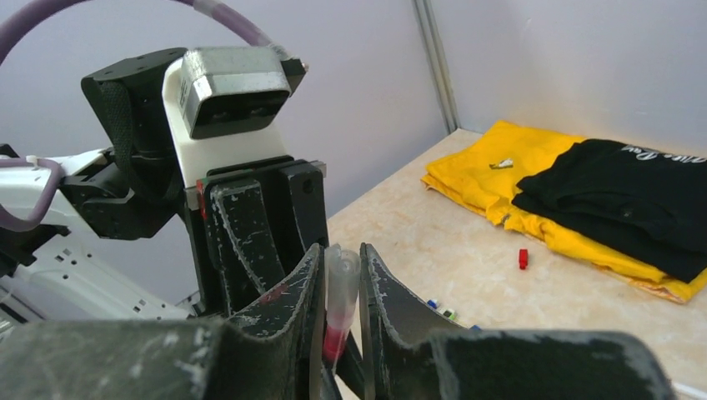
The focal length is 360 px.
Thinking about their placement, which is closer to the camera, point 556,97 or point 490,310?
point 490,310

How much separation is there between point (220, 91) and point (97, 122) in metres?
0.63

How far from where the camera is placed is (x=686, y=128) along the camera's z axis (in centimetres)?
55.2

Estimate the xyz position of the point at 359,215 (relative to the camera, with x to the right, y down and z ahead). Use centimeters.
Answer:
(1.4, 2.9, 81.9)

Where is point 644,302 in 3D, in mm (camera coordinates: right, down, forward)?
(361, 124, 443)

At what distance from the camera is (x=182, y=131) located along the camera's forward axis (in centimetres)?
17.0

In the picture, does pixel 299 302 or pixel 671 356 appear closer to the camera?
pixel 299 302

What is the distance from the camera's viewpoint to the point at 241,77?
0.15 metres

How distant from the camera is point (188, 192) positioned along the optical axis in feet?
0.57

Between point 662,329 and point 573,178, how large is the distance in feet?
0.86

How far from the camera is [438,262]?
2.039 ft

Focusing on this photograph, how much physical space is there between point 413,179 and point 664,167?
1.497 feet

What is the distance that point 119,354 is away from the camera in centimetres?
3.2

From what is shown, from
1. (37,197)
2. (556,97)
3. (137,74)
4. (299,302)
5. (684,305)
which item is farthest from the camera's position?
(556,97)

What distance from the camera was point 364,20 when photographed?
801 mm

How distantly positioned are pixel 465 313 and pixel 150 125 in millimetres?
468

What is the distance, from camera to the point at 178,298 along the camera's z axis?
2.617 feet
